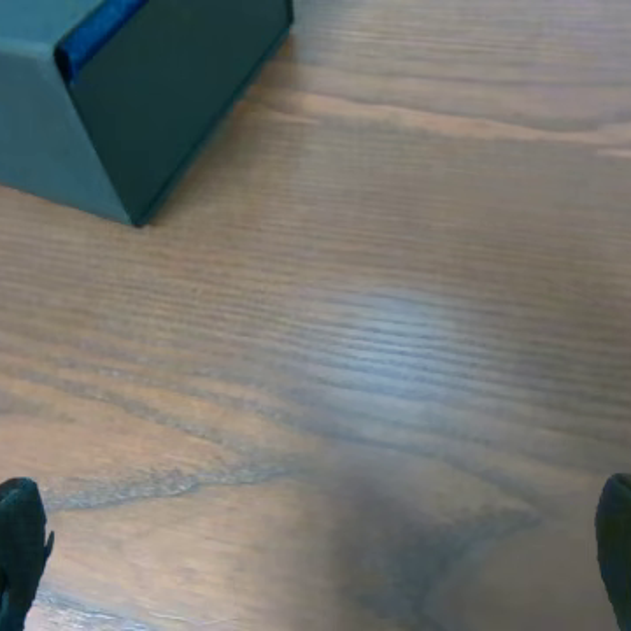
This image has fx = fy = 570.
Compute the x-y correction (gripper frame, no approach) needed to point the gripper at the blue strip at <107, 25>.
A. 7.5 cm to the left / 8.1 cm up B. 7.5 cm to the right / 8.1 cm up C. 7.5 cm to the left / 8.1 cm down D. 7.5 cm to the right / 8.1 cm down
A
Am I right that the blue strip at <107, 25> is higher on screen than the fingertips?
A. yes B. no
A
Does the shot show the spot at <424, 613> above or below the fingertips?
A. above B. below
B
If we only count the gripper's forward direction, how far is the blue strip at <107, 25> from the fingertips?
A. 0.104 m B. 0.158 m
B
